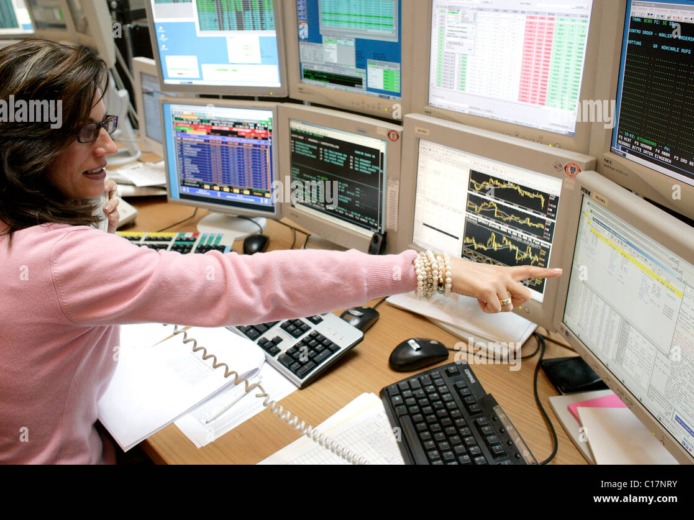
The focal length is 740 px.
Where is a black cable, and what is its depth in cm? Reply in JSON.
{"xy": [538, 399], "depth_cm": 139.8}
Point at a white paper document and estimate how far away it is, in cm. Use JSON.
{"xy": [167, 377], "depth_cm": 150.3}
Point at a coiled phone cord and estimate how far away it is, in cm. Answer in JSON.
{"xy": [274, 404], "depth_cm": 132.2}
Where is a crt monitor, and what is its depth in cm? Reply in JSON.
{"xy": [489, 200], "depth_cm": 149.3}
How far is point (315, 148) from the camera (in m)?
1.841
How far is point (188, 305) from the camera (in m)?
1.274
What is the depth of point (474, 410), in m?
1.335
